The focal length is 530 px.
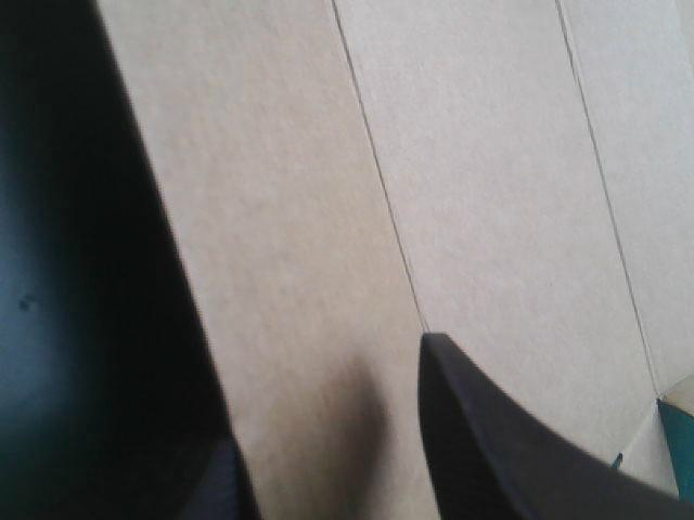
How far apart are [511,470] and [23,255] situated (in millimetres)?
84

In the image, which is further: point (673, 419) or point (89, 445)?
point (673, 419)

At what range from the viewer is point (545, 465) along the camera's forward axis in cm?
6.9

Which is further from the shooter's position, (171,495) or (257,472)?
(257,472)

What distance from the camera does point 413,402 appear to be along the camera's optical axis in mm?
132

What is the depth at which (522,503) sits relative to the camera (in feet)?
0.196

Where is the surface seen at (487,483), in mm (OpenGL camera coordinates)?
(19, -32, -70)

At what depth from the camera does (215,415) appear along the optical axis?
0.084 m

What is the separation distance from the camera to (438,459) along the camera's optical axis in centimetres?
10.1

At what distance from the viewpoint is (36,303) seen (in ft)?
0.306

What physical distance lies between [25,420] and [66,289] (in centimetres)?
2.2

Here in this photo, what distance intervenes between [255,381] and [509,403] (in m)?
0.042

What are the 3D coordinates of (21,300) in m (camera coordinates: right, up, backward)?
(-0.054, -0.011, -0.092)

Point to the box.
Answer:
(455, 163)

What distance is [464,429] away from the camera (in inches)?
3.24

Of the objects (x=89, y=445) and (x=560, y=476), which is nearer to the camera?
(x=560, y=476)

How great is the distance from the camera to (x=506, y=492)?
6.2 centimetres

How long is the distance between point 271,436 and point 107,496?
0.036 metres
